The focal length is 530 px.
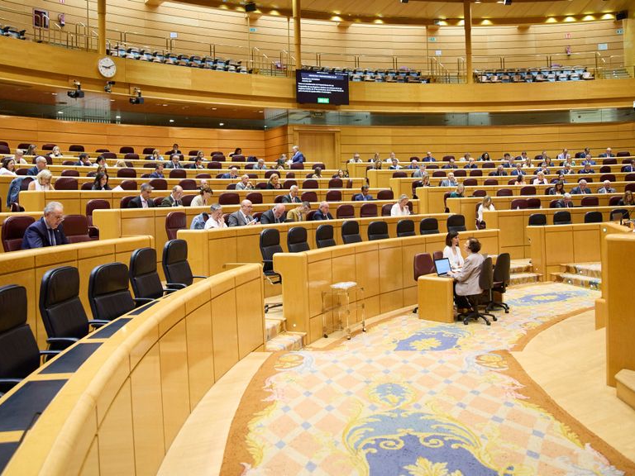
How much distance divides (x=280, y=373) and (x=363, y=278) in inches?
107

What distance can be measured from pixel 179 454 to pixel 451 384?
199 cm

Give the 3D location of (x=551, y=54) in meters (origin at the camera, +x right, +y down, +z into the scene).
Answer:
(8.08, -6.32, 18.36)

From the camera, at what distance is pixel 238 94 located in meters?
14.2

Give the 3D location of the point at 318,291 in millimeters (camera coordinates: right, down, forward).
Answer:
(11, 554, 5452)

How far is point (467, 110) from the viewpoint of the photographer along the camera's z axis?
53.9ft

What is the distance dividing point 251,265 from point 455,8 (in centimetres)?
1547

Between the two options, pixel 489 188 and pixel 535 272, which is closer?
pixel 535 272

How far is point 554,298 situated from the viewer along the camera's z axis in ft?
23.4

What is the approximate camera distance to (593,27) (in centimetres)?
1837

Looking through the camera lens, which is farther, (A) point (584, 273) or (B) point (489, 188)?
(B) point (489, 188)

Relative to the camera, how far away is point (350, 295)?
6056mm

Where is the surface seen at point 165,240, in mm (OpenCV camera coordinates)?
(-1917, 37, 6577)

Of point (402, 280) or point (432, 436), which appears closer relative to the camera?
point (432, 436)

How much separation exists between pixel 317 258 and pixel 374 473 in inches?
122

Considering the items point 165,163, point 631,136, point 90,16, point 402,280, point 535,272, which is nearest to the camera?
point 402,280

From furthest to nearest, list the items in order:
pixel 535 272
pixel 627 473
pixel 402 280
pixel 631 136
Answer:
pixel 631 136
pixel 535 272
pixel 402 280
pixel 627 473

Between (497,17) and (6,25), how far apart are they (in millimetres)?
14729

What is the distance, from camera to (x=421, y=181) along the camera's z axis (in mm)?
11798

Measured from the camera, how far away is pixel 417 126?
16785 millimetres

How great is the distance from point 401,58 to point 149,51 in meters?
8.61

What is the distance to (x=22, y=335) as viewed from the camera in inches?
90.1

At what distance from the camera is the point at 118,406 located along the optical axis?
5.83 feet
